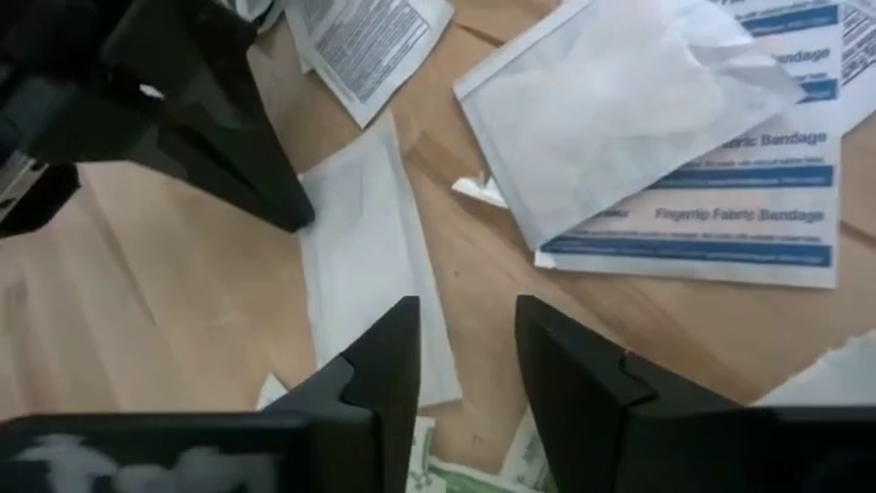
Q: If your gaze crosses the photo side to side and lands on the thin white packet at <637, 80> earlier than the plain white packet at <363, 241>, which edge is it heading toward, left or right? Return JSON.
A: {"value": "left"}
Q: From the camera's view, is it untrue that the thin white packet at <637, 80> is not to the left of the plain white packet at <363, 241>? Return JSON.
A: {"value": "no"}
